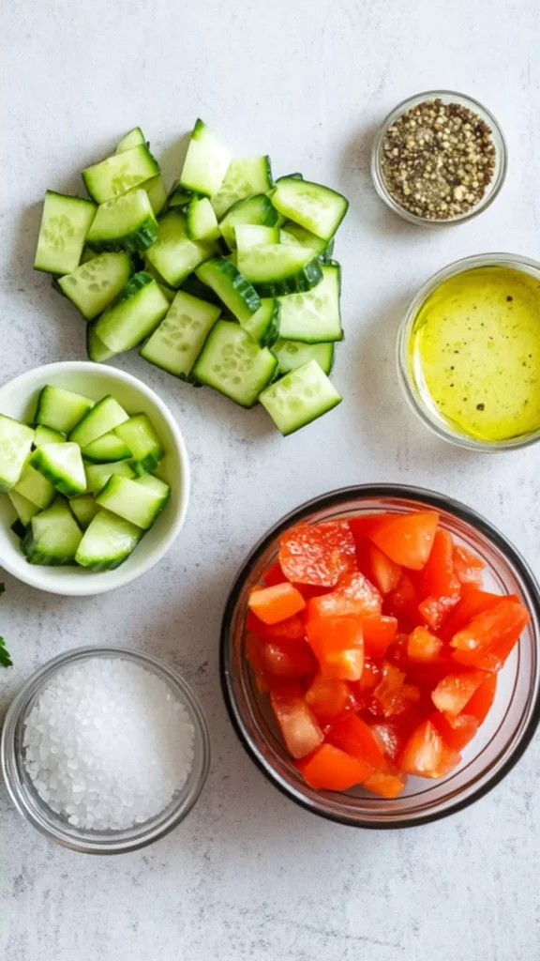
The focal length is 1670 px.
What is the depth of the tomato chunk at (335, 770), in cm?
65.6
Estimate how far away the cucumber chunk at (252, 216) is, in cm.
70.0
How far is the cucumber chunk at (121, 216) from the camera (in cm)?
69.7
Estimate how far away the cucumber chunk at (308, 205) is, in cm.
71.0
